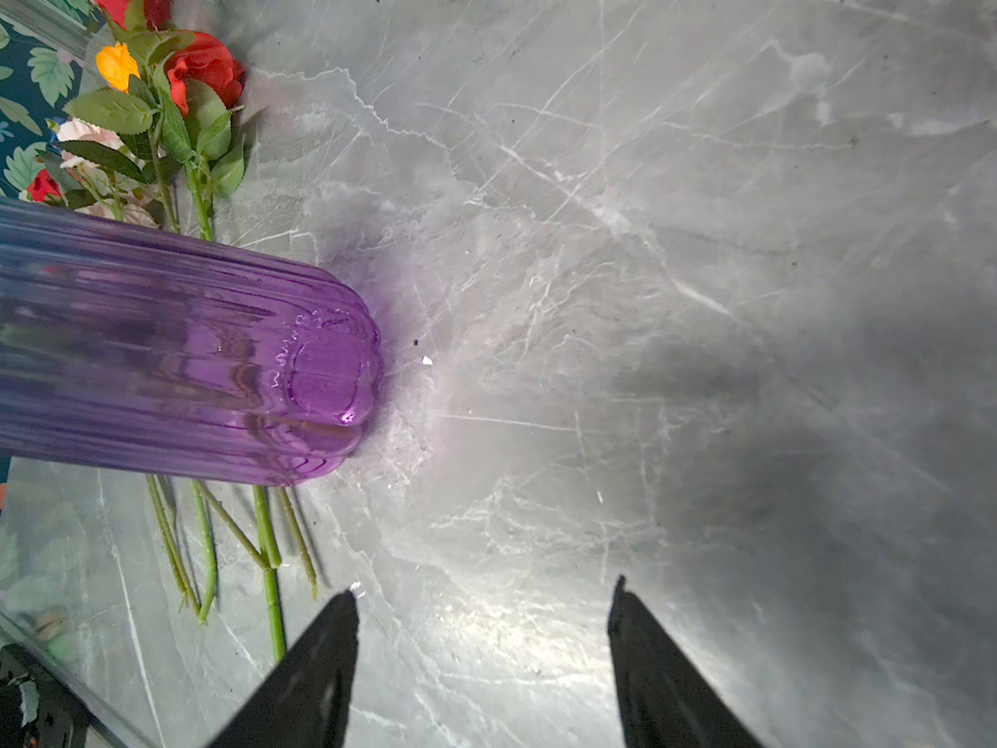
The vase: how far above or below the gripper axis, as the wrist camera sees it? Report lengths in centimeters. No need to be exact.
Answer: Up 3 centimeters.
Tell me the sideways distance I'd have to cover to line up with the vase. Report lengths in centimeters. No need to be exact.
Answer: Left 12 centimeters.
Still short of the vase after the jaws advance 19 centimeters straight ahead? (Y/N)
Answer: N.
